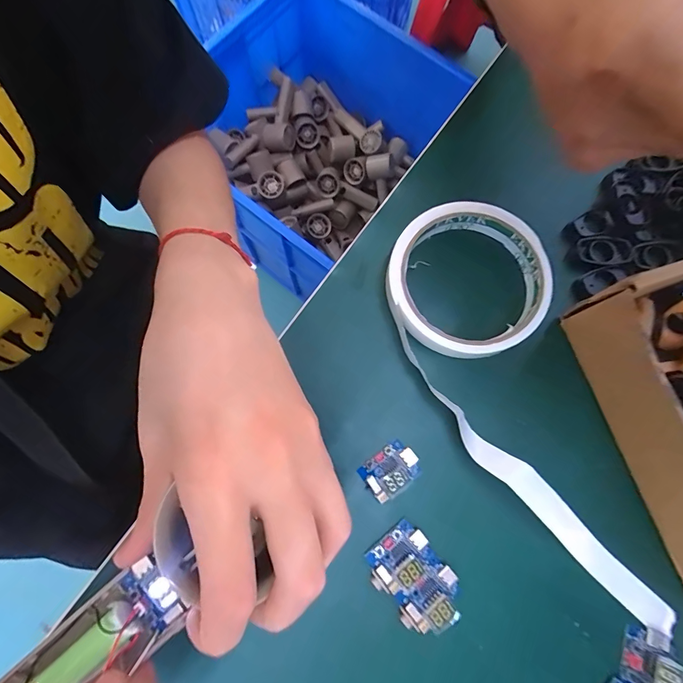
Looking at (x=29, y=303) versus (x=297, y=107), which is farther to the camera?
(x=297, y=107)

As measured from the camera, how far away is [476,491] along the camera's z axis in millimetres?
192

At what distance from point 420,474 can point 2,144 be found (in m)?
0.270

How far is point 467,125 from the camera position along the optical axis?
0.243 m

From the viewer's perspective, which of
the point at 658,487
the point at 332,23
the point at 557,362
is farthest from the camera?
the point at 332,23

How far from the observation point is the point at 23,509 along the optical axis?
10.74 inches

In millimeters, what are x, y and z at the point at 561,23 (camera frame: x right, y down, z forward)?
(85, -123, 148)

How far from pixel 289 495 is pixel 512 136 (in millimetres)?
223

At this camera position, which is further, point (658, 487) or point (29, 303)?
point (29, 303)

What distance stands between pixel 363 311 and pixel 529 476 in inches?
4.90

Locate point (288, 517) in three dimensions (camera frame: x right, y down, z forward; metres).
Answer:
(-0.019, 0.062, 0.132)

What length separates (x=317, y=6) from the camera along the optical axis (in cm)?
78.6

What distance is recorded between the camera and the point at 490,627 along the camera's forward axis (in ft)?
0.616

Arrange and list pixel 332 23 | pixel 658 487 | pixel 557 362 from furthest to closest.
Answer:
pixel 332 23, pixel 557 362, pixel 658 487

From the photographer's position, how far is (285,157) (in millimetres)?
840

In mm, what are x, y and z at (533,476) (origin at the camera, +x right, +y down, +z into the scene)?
(96, 68, 188)

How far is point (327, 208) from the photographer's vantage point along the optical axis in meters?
0.886

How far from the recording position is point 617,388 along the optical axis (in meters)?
0.193

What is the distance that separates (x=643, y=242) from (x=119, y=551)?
32.8 cm

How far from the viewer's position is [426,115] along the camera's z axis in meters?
0.809

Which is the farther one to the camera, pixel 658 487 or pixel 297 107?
pixel 297 107

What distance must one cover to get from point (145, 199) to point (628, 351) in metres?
0.314

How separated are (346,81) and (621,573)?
1.008 meters
